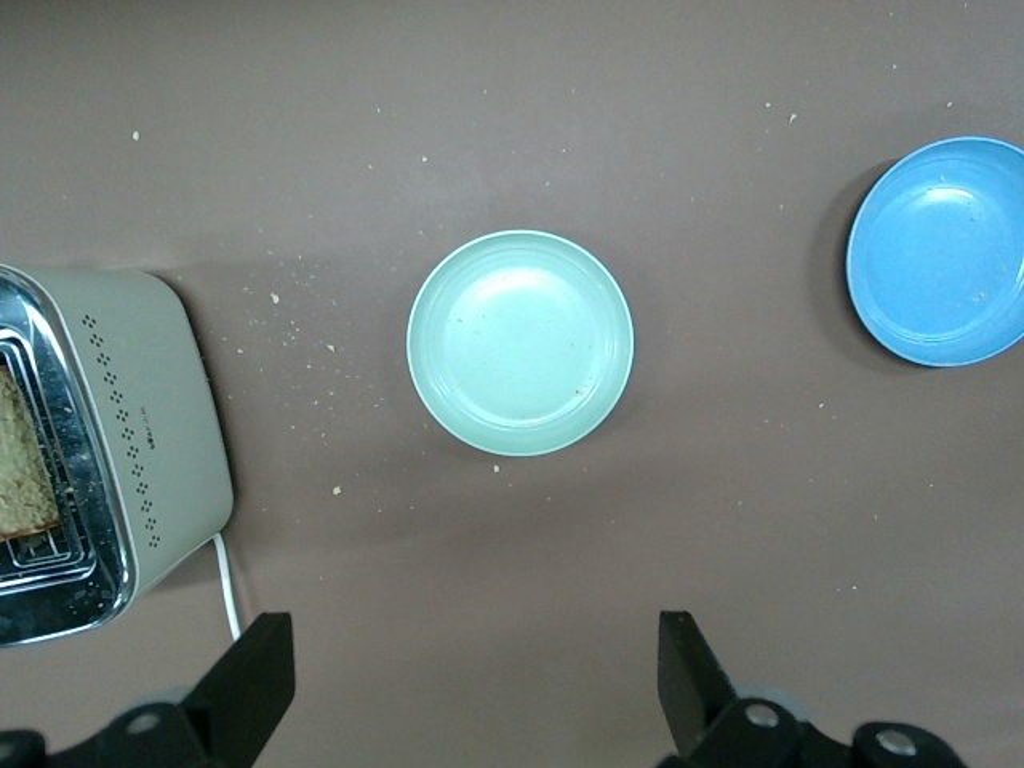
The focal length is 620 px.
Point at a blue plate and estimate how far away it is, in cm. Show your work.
Pixel: (936, 236)
Endpoints: (935, 144), (935, 365)
Size in pixels = 365 − 144 = 221 px
Physical size ≈ 19.1 cm
Depth = focal length × physical size / size in pixels = 620 × 19.1 / 221 = 53.6 cm
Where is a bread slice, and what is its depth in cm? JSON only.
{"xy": [26, 492], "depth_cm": 38.5}
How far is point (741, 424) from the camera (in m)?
0.580
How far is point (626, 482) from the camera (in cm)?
58.6
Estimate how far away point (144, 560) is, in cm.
42.1
